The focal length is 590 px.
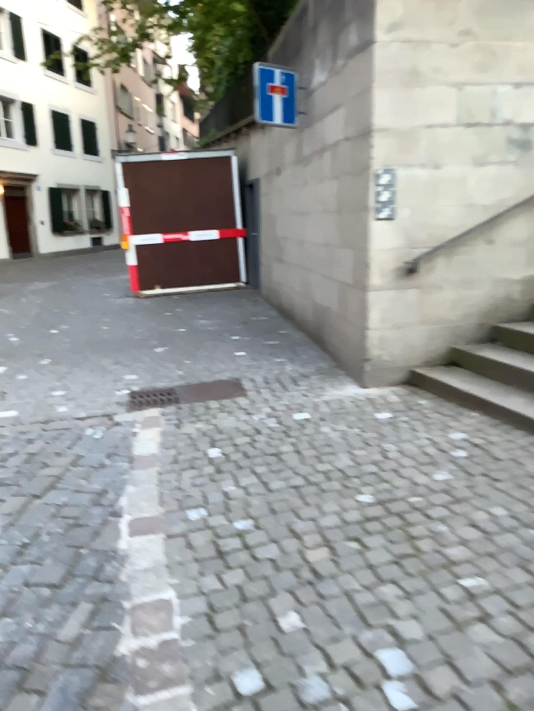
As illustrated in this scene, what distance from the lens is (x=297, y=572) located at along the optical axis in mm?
2260

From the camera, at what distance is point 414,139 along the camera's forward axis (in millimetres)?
4238

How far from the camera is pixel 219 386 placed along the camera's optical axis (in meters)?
4.93

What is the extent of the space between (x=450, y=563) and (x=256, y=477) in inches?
46.7

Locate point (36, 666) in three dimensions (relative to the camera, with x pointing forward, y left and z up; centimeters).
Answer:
(186, 73, -101)

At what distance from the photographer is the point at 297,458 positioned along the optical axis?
3352 mm

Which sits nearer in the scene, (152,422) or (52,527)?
(52,527)

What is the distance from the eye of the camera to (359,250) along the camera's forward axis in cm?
442

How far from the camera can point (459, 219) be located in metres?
4.38

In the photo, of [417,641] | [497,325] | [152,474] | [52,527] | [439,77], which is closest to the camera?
[417,641]

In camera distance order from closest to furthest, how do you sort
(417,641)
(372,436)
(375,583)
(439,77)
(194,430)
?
(417,641), (375,583), (372,436), (194,430), (439,77)

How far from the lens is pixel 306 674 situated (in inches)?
68.9

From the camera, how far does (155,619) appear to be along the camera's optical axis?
6.78 ft

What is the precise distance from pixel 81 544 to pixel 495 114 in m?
3.97

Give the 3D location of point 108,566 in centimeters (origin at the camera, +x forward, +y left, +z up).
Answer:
(241, 65, -90)

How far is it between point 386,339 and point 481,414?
0.97m

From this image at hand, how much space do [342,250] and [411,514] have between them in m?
2.64

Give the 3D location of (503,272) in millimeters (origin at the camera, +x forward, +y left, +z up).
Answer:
(4473, -1811, 576)

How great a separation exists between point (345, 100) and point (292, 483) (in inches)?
125

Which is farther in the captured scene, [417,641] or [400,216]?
[400,216]

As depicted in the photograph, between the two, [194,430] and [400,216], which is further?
[400,216]

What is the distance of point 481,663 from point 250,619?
74cm

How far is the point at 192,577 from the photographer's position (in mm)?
2287
